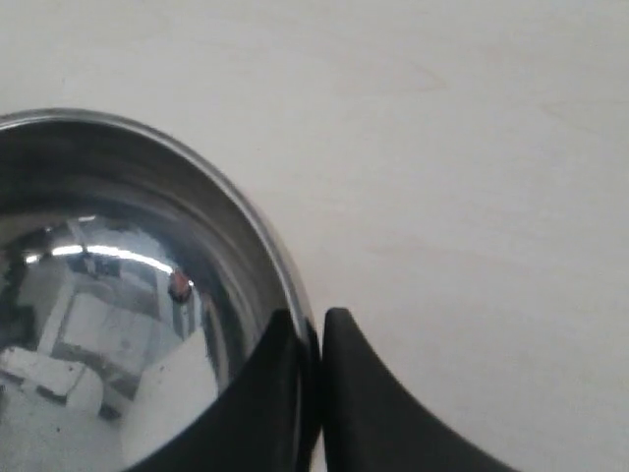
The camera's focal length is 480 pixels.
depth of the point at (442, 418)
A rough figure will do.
146 mm
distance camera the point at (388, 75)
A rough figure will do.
187 mm
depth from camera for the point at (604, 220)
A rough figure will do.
150 mm
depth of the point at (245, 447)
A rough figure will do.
64 mm
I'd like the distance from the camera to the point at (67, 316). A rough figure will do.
138 mm
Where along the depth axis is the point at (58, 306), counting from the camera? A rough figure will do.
138 mm
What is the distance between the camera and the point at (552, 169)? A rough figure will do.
159 mm
